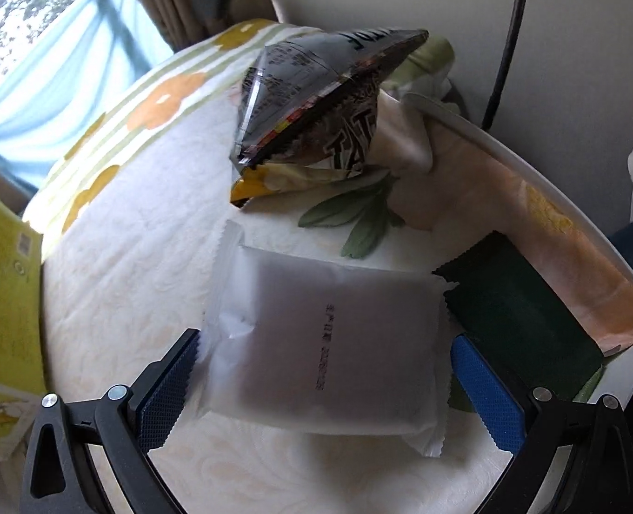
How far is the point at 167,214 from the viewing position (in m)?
0.202

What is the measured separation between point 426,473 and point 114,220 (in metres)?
0.300

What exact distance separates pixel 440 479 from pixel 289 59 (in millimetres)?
197

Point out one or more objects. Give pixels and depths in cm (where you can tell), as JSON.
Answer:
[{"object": "frosted white snack pouch", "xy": [326, 352], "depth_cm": 9.8}, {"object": "cream table cloth", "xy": [135, 264], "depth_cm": 19.0}, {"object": "silver triangular chip bag", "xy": [321, 91], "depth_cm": 10.1}, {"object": "black cable", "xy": [507, 45]}, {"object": "dark green packet", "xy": [522, 315], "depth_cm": 10.9}]

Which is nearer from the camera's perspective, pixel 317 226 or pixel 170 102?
pixel 317 226

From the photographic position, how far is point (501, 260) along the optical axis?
12.5cm

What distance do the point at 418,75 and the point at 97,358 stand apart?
53.7cm

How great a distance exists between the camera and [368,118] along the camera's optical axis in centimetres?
13.6

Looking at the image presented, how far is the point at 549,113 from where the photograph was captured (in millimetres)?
378

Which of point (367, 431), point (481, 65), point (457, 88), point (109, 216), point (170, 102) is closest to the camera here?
point (367, 431)

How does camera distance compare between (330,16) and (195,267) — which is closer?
(195,267)

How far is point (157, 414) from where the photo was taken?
0.067 meters

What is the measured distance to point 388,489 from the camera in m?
0.096

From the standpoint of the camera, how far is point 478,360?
0.264 feet

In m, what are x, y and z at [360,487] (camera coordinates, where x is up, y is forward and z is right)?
(-0.107, 0.100, 0.019)

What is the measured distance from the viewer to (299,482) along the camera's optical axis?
107 mm

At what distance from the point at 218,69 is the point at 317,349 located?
0.924 metres

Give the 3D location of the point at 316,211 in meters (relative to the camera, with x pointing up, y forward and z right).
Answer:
(0.028, 0.173, 0.000)
